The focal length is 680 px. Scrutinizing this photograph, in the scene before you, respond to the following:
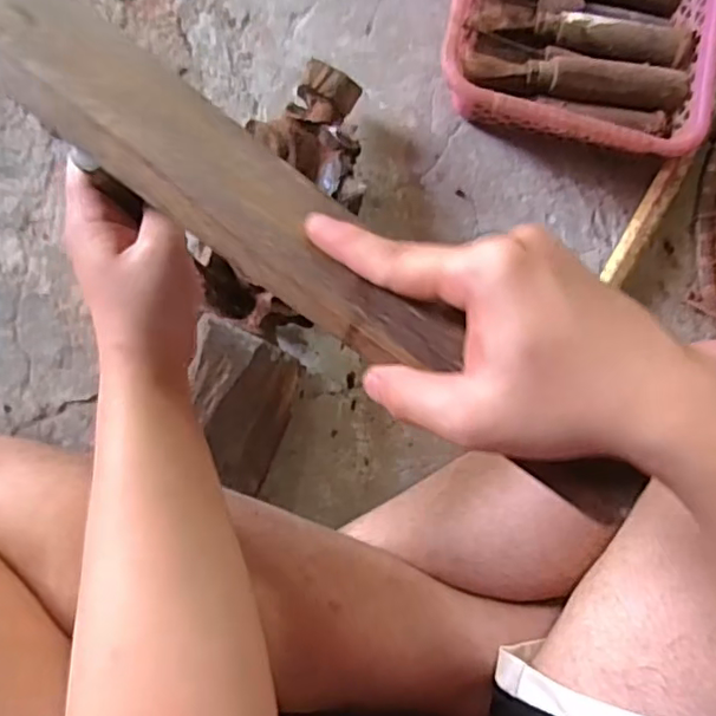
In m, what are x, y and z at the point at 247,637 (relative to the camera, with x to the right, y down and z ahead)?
(-0.051, 0.131, 0.322)

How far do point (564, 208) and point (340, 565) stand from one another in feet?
1.24

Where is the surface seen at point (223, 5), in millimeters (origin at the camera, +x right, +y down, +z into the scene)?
(-118, -317, 628)

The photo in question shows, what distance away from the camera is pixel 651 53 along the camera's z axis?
1.856ft

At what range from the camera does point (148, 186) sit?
0.29m

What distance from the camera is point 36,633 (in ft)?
1.08

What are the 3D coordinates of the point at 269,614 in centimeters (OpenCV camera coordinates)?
(-5.0, 15.1, 40.1)

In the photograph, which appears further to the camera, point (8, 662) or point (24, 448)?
point (24, 448)

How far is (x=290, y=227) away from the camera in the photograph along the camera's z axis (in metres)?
0.28

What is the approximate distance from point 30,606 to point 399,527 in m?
0.24

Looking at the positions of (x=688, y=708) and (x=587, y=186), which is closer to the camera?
(x=688, y=708)

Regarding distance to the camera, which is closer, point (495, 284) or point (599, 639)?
point (495, 284)

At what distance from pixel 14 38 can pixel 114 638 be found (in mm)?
262

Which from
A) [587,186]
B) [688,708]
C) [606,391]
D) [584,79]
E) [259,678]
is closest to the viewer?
[606,391]

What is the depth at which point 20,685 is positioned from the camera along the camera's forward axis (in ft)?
1.05

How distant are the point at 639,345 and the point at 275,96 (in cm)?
48.4

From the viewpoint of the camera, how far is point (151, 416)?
348 millimetres

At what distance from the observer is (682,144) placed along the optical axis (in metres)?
0.54

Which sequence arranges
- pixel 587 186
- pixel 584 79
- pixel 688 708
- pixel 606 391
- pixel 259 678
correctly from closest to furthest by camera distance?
pixel 606 391 → pixel 259 678 → pixel 688 708 → pixel 584 79 → pixel 587 186

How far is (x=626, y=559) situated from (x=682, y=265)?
1.063ft

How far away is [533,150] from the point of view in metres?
0.63

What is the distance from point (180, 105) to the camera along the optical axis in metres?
0.31

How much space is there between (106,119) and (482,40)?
0.41 metres
